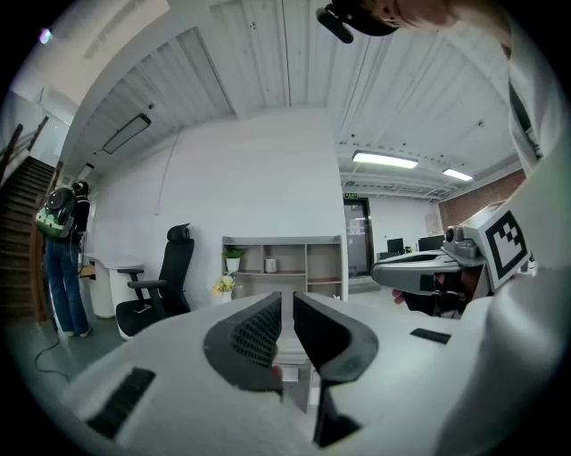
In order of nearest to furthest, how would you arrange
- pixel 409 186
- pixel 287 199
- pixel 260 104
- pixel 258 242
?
1. pixel 258 242
2. pixel 287 199
3. pixel 260 104
4. pixel 409 186

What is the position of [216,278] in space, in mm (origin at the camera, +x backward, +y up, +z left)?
(-1042, -440, 602)

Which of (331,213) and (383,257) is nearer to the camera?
(331,213)

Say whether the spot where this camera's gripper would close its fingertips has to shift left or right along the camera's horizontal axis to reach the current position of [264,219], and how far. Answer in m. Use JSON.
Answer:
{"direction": "left", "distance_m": 0.188}

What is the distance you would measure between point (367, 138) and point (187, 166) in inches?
102.46

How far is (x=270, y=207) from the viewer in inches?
43.53

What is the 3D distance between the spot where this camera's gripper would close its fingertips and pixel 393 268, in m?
0.119

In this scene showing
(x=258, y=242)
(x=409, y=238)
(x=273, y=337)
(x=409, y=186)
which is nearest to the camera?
(x=273, y=337)

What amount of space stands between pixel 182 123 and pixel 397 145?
11.375ft

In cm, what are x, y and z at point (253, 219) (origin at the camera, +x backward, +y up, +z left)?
(-109.8, 6.4, 27.1)

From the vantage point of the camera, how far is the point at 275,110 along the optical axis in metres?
1.295

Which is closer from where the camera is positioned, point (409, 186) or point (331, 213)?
point (331, 213)

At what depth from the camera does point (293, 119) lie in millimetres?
1254

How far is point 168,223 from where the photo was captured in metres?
1.150

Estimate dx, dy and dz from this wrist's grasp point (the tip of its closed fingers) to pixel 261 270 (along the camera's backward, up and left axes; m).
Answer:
(-0.797, -0.248, 0.180)

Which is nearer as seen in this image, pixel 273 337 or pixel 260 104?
pixel 273 337

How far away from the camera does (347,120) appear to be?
4.973 ft

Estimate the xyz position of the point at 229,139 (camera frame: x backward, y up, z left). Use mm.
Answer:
(-1258, 964, 620)

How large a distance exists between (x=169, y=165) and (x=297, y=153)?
1.548 m

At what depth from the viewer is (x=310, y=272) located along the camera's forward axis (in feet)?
3.293

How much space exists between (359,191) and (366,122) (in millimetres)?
2141

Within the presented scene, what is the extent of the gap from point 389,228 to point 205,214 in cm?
443.4

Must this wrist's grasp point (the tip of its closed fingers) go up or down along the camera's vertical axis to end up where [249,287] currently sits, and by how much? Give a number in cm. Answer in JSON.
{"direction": "down", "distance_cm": 43.4}

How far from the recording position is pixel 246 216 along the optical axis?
110.6 cm

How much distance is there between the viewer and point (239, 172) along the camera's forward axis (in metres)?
1.178

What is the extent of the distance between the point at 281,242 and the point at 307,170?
683mm

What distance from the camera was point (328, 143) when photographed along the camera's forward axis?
3.877 feet
